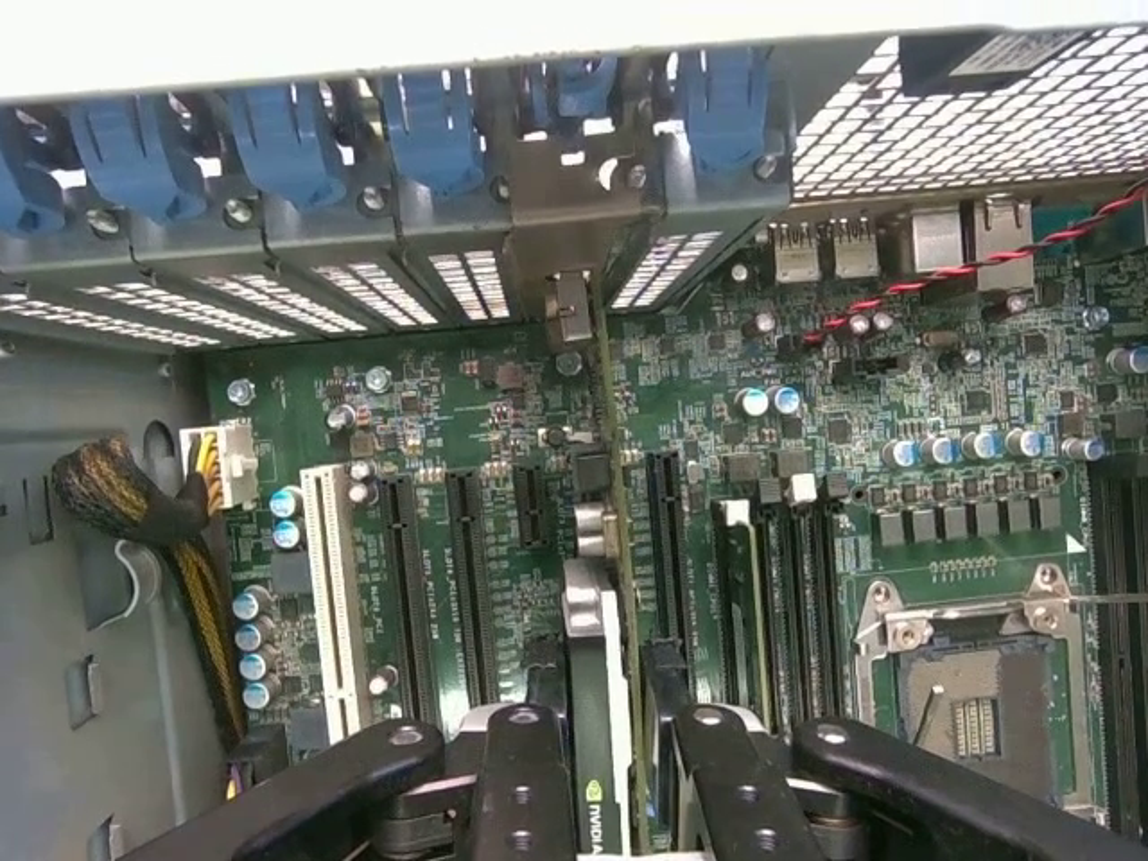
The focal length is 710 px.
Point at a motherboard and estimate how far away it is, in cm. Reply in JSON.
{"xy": [851, 515], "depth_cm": 22.4}
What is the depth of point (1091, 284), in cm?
22.6
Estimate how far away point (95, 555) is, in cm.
16.5
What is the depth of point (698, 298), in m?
0.22
